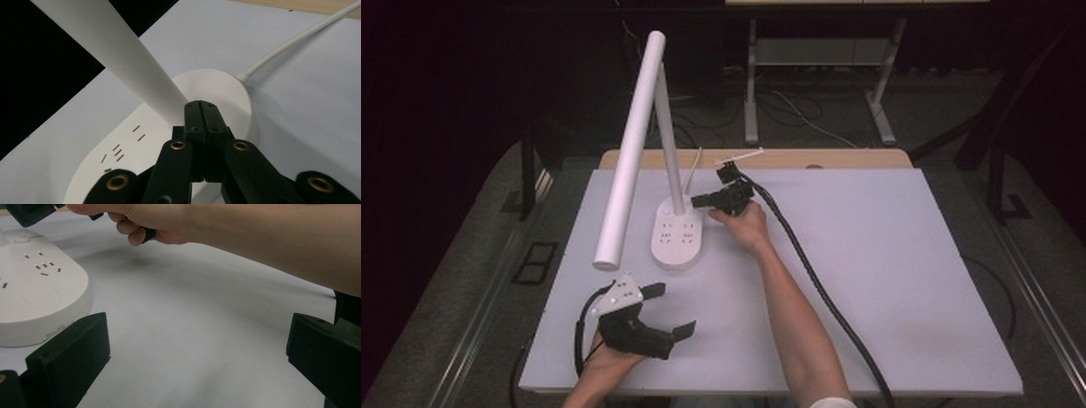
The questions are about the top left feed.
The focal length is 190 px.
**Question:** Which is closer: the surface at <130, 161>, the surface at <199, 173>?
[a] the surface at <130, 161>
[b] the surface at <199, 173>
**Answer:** b

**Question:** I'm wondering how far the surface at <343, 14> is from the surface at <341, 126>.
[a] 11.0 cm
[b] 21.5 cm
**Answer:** a

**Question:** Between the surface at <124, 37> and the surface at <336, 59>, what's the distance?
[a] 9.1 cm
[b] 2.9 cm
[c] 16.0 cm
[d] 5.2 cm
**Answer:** c

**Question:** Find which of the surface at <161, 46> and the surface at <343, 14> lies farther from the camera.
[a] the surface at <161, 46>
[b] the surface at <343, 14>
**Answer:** a

